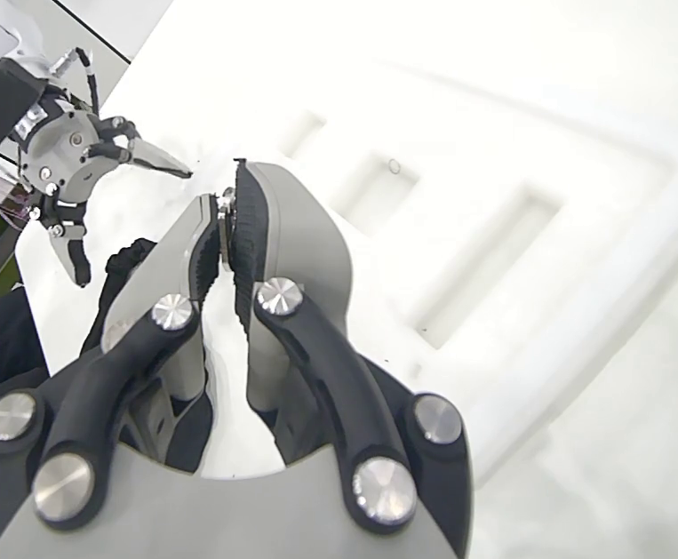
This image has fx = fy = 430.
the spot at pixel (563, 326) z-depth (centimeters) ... 21.3
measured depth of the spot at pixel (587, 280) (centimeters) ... 21.6
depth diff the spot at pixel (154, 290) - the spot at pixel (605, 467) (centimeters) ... -13.8
